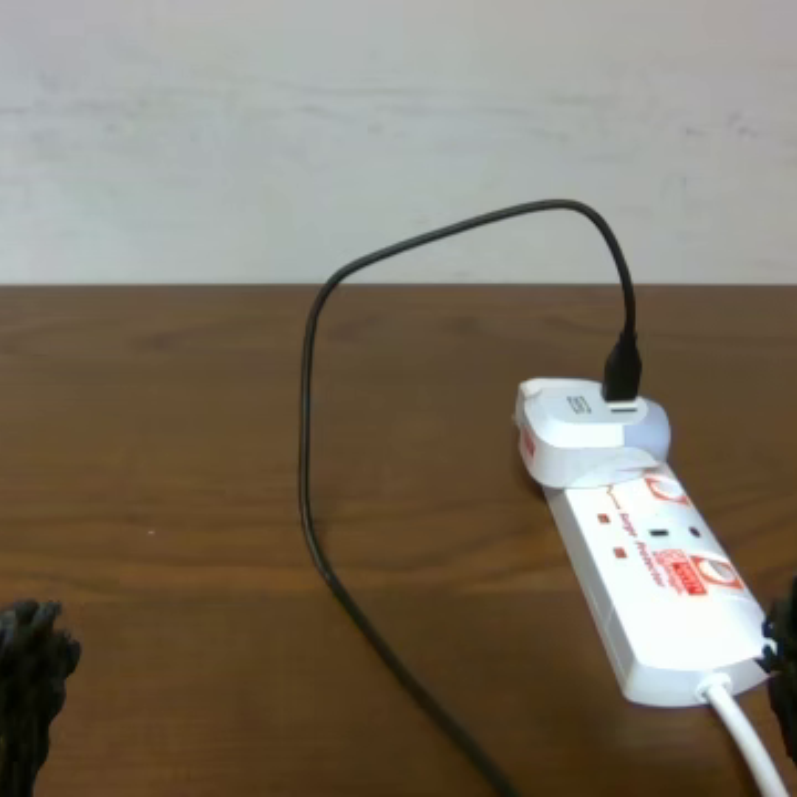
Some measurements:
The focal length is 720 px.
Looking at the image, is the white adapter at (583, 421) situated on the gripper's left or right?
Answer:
right
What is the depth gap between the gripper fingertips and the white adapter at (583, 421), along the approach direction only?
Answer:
~23 cm
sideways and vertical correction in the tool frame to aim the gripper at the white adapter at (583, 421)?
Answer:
9 cm right, 8 cm down
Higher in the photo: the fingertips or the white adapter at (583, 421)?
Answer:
the white adapter at (583, 421)
